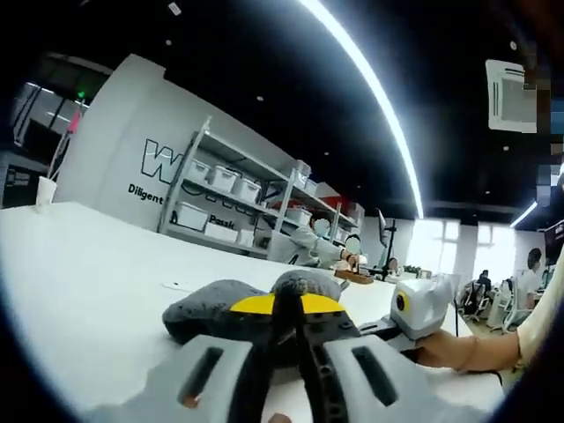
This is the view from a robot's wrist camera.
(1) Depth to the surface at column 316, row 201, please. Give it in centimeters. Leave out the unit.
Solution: 348.4
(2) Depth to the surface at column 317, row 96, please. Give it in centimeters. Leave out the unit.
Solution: 208.9
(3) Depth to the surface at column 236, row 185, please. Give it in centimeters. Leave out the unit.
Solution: 233.1
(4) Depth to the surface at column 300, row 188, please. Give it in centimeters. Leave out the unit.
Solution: 308.5
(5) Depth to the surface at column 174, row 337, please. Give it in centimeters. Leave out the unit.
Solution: 14.4
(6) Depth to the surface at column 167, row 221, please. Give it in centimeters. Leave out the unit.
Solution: 168.1
